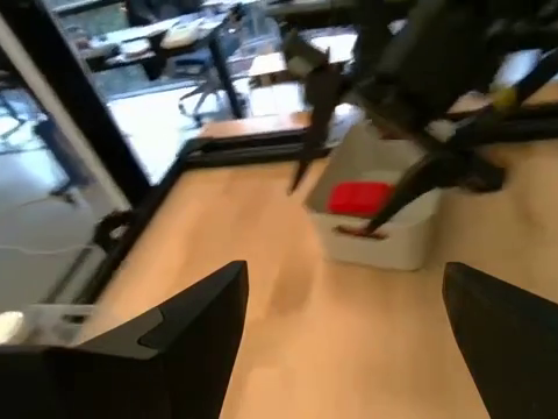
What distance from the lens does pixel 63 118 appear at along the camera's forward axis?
1.231 meters

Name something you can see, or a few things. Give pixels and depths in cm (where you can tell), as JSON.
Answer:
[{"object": "red pack", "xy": [359, 199], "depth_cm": 39.0}, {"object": "small pale tub", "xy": [384, 227]}]

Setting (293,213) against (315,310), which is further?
(293,213)

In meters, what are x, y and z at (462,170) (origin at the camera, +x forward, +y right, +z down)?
(0.249, 0.125, -0.027)

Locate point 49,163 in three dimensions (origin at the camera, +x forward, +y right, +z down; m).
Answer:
(3.169, -1.869, -0.374)

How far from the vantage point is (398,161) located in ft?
1.775

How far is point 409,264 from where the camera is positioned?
1.282ft

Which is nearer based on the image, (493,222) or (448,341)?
(448,341)

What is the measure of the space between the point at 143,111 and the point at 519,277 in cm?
355.6

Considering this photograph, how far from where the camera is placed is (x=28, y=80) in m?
1.160

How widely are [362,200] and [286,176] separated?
235mm

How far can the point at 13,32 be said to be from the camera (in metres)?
1.063

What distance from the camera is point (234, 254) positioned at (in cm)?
50.3

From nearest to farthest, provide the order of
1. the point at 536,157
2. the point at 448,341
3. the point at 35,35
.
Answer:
the point at 448,341
the point at 536,157
the point at 35,35

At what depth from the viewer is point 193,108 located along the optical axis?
3083 millimetres

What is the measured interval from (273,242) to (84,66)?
105.0 centimetres

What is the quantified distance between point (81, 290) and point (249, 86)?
264.6 centimetres

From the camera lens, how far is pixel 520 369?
6.9 centimetres
